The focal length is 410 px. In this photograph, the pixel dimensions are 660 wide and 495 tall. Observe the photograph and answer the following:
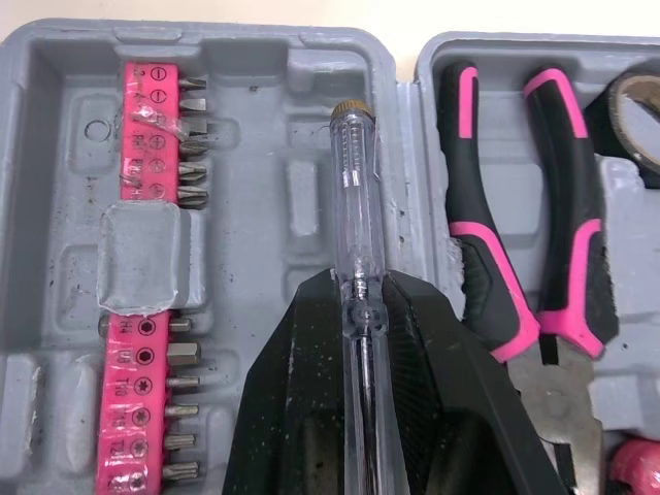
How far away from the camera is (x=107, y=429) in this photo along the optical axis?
0.103m

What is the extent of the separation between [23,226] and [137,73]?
5.6cm

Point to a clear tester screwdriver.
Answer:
(355, 196)

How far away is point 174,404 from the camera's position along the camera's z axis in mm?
110

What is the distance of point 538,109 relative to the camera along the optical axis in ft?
0.455

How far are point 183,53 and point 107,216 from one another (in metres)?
0.055

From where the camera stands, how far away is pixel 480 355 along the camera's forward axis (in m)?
0.066

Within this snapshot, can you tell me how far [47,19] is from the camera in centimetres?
11.8

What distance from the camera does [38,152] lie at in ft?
0.392

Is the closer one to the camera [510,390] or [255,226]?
[510,390]

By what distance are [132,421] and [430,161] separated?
0.110 m

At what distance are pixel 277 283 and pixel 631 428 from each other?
0.384 ft

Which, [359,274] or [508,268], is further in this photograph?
[508,268]

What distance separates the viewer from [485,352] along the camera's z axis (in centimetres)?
6.7

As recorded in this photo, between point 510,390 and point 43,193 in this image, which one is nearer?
point 510,390

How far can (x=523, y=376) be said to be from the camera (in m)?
0.116

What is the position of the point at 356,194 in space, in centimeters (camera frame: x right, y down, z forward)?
(0.7, -1.5, 10.8)

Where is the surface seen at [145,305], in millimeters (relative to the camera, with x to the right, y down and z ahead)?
(-50, 15, 109)
